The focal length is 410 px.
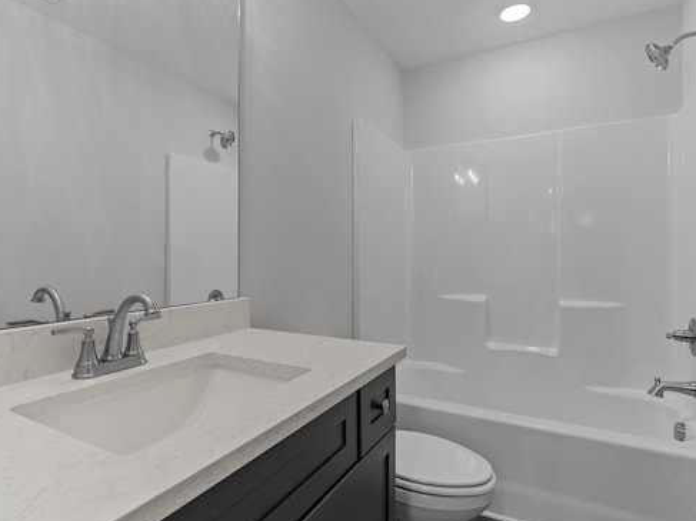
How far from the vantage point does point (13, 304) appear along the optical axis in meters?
0.84

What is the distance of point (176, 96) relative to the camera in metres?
1.23

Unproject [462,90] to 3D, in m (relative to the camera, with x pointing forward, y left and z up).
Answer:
(2.80, -0.76, 1.14)

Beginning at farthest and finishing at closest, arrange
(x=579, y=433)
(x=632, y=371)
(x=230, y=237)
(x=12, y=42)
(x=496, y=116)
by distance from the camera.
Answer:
(x=496, y=116) → (x=632, y=371) → (x=579, y=433) → (x=230, y=237) → (x=12, y=42)

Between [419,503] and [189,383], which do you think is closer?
[189,383]

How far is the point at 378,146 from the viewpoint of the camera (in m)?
2.46

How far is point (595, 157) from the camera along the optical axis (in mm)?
2409

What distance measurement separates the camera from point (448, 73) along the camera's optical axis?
9.28 feet

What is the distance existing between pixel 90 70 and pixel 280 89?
0.76 meters

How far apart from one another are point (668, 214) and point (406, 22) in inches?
69.5

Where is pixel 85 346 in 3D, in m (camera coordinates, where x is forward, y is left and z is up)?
(0.86, 0.56, -0.18)

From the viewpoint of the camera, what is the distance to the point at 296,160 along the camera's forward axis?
171 cm

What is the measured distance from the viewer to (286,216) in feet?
5.43

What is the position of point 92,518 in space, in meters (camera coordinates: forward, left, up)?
(0.38, 0.24, -0.24)

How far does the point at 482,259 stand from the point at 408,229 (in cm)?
53

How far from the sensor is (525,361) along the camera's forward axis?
2534 mm

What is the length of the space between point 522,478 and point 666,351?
115cm

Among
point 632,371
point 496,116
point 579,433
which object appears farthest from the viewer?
point 496,116

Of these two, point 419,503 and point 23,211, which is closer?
point 23,211

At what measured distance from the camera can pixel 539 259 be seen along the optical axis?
8.32 ft

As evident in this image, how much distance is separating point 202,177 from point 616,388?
2.39 m

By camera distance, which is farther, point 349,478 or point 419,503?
point 419,503

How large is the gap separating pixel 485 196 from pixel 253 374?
2.13 m
